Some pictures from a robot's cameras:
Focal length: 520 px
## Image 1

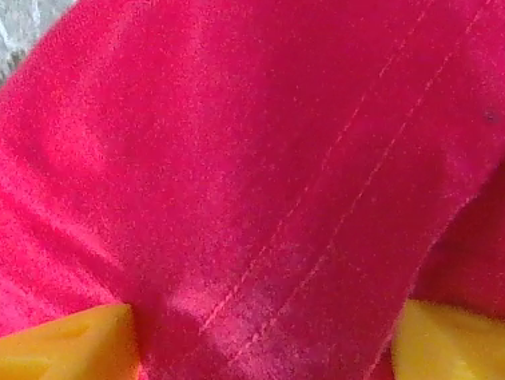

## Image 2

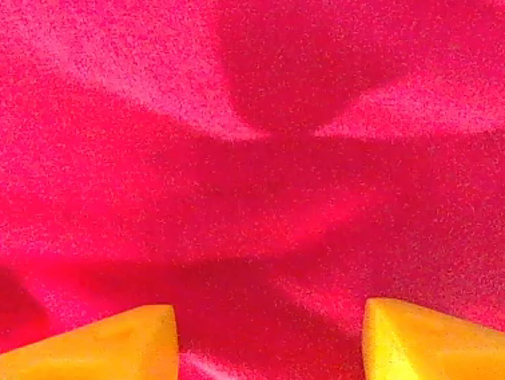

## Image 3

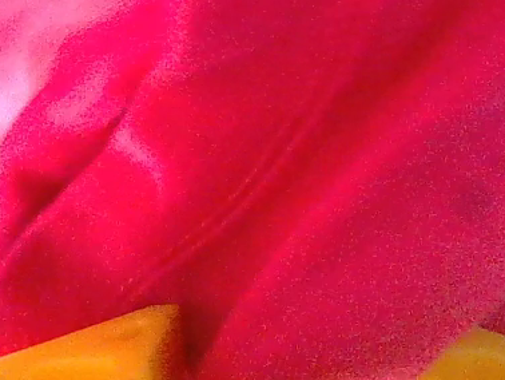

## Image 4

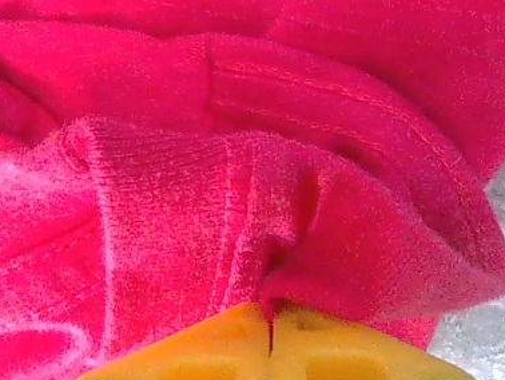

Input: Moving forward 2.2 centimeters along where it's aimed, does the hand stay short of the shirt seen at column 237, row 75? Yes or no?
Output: Yes
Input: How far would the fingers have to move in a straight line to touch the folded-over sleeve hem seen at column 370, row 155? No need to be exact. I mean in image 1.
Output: 4 centimeters
